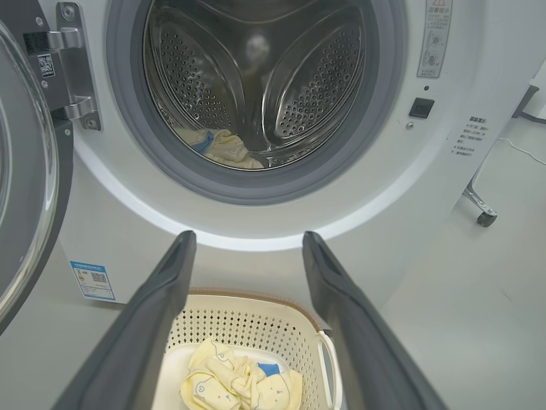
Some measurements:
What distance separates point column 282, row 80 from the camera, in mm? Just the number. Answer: 359
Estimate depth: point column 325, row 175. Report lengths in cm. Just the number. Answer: 39.3
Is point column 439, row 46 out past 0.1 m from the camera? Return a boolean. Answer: True
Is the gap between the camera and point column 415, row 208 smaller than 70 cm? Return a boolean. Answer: True
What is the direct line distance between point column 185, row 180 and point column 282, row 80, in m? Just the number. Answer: 0.192
